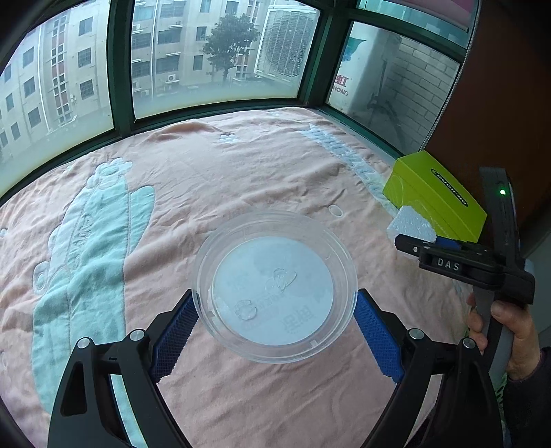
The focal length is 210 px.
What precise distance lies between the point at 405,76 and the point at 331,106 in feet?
1.944

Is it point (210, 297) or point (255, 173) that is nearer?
point (210, 297)

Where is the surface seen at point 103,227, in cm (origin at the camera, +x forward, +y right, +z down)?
(22.6, -24.2, -1.0)

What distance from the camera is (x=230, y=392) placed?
150 millimetres

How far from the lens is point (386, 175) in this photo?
0.431 m

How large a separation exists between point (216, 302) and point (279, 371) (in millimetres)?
112

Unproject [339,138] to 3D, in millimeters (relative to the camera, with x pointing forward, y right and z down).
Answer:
(516, 174, -261)

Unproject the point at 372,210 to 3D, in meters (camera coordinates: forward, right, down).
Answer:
(0.340, 0.169, -0.042)

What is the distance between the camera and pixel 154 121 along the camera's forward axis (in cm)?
41.3

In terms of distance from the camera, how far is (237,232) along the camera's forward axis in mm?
134

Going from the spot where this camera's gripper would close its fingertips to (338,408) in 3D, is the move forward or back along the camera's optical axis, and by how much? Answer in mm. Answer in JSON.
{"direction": "forward", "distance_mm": 19}

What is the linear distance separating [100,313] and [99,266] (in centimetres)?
6.0

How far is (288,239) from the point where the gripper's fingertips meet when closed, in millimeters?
33

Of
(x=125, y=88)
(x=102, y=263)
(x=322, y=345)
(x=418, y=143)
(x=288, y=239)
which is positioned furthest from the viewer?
(x=418, y=143)

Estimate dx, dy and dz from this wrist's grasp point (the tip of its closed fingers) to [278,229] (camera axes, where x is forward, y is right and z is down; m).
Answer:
(0.007, 0.002, -0.038)

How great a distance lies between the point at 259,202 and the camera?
0.302 metres

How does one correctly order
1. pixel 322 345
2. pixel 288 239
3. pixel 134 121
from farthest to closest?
pixel 134 121 → pixel 288 239 → pixel 322 345

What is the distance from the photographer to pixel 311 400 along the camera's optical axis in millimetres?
154

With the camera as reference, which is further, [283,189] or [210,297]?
[283,189]

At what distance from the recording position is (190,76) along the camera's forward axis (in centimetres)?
40.2

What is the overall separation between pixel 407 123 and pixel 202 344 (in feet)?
4.118

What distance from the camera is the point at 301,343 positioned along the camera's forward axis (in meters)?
0.109

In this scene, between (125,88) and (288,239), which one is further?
(125,88)

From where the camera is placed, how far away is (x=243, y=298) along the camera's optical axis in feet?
0.391

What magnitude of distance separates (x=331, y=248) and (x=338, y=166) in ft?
1.063

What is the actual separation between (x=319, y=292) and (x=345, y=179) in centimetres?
31.8

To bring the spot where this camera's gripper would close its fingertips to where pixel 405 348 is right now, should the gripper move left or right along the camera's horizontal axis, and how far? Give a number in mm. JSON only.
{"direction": "right", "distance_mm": 53}
